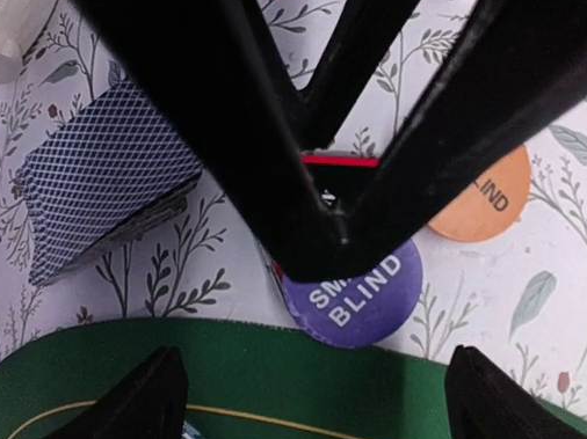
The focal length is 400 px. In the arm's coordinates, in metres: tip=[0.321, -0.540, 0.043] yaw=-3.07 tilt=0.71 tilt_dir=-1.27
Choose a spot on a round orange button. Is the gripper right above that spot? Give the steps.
Round orange button: at (488, 206)
Going straight down, the gripper lands at: (332, 348)
Error right in the picture ~ 0.053 m
Error up in the picture ~ 0.045 m
Picture right, in the arm's axes = (cos(yaw), sin(yaw)) = (cos(-3.07), sin(-3.07)) = (-0.997, -0.072)
Picture up, in the arm's axes = (-sin(yaw), cos(yaw)) = (0.072, -0.997)
Move = error right * picture right + error up * picture up = 0.053 * (-0.997, -0.072) + 0.045 * (0.072, -0.997) = (-0.050, -0.049) m
Goal = tip + move = (0.321, -0.540) + (-0.050, -0.049) = (0.271, -0.589) m
Distance to move = sqrt((-0.050)**2 + (-0.049)**2) = 0.070 m
Lined up (within 0.02 m)? 0.070 >= 0.02, so no
